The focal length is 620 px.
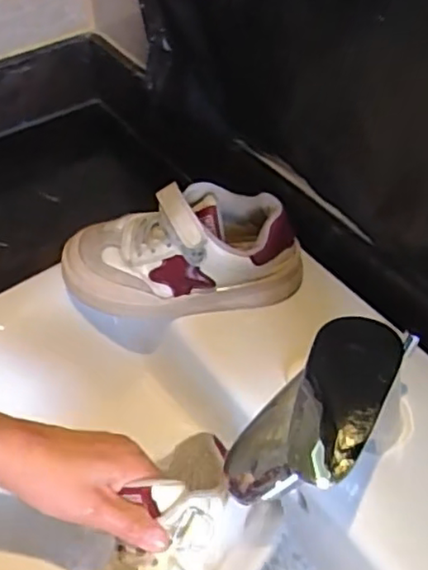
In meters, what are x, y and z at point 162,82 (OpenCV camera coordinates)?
(-0.056, -0.222, 0.664)

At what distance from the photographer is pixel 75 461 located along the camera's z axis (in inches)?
13.82

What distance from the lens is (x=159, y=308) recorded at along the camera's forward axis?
1.633ft

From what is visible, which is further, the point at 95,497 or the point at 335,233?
the point at 335,233

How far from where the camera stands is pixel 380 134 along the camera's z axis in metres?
0.438

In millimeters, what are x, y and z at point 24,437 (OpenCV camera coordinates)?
(-107, 86, 349)

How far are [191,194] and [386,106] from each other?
157 millimetres

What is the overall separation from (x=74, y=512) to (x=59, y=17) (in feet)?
2.186

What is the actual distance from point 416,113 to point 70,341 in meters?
0.338

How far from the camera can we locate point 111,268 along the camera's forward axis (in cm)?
48.9

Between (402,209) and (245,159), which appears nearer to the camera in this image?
(402,209)

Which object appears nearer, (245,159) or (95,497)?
(95,497)

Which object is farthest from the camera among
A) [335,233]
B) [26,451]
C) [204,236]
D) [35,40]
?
[35,40]

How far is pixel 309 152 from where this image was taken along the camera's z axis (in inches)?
20.42

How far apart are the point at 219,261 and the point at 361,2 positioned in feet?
0.657

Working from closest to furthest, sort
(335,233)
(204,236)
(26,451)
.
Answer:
(26,451)
(204,236)
(335,233)

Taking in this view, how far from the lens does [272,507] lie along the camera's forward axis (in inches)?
16.97

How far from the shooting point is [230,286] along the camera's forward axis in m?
0.487

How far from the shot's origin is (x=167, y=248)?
477mm

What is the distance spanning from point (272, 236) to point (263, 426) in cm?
15.6

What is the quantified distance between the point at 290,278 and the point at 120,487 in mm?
219

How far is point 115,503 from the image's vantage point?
1.167 feet

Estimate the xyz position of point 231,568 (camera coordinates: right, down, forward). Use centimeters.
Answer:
(1.1, 17.8, 39.8)
